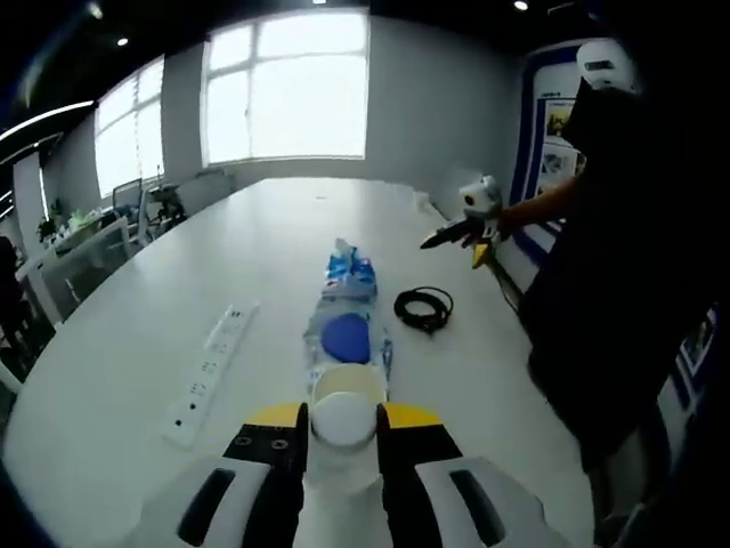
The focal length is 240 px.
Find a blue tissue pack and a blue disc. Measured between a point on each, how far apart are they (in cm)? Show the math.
Blue tissue pack: at (351, 274), depth: about 46.9 cm
Blue disc: at (346, 339), depth: about 36.0 cm
Difference across the image: about 10.5 cm
Depth difference = 46.9 - 36.0 = 10.9 cm
Total distance = sqrt(difference across the image^2 + depth difference^2) = sqrt(10.5^2 + 10.9^2) = 15.1 cm
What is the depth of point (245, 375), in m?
0.319
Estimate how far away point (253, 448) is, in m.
0.065
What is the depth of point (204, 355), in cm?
34.0
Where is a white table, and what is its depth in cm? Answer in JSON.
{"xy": [274, 228], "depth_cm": 77.0}
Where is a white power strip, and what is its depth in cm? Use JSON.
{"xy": [211, 371], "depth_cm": 31.7}
